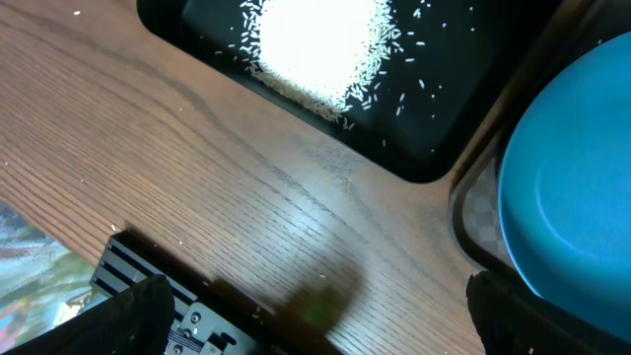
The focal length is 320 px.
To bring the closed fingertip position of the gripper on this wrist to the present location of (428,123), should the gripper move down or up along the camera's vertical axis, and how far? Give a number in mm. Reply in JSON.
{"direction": "up", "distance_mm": 77}

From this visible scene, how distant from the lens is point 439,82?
0.247 metres

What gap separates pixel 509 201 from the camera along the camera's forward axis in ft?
0.779

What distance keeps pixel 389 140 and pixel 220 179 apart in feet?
0.513

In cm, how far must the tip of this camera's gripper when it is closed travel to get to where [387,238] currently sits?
18.8

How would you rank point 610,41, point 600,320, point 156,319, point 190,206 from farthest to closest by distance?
point 190,206, point 600,320, point 610,41, point 156,319

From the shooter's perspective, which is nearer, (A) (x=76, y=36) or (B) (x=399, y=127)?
(B) (x=399, y=127)

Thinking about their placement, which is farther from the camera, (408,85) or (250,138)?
(250,138)

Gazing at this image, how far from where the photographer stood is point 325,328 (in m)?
0.294

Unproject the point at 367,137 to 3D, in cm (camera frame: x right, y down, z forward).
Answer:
(4.0, -3.3, 26.2)

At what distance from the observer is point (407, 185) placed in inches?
10.42

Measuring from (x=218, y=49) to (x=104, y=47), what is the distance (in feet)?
0.398

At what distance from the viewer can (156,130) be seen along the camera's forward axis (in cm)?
30.3

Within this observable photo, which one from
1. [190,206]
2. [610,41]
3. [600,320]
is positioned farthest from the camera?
[190,206]

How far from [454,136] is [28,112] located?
0.415m

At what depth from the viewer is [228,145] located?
0.291 meters

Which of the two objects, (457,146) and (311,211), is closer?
(457,146)

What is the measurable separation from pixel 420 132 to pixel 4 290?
55.4 cm

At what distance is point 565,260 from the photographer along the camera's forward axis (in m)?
0.243

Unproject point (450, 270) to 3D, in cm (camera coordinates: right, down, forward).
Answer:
(11.0, 7.7, 26.6)

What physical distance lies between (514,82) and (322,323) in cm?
25.7

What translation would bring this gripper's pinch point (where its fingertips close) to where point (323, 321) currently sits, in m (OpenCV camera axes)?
(0.006, 0.098, 0.198)

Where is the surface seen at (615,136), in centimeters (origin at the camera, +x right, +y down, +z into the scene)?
(21.4, -3.0, 22.8)

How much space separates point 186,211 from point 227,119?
9.7cm

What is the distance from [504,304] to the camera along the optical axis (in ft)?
0.241

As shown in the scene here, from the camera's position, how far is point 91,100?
1.024 ft

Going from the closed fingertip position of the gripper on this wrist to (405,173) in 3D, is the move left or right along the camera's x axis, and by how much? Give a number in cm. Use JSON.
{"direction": "right", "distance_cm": 7.0}
